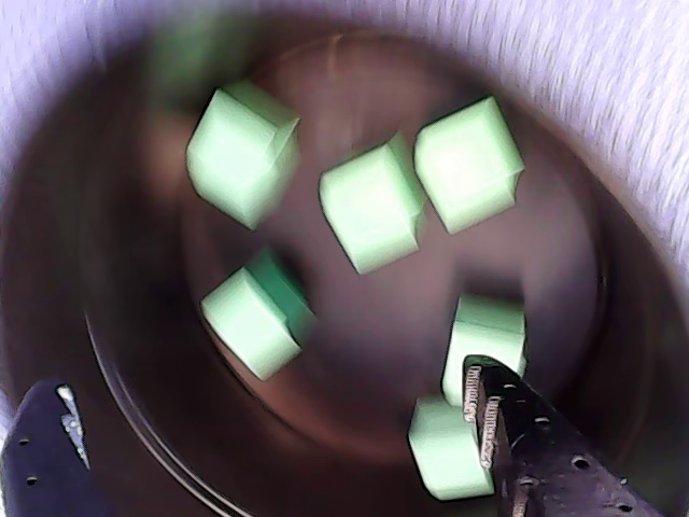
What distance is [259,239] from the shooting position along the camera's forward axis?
0.239m

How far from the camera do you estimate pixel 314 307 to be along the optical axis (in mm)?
244

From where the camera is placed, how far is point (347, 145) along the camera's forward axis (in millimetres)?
213

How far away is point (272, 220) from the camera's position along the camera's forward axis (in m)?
0.234

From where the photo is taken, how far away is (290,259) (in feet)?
0.781
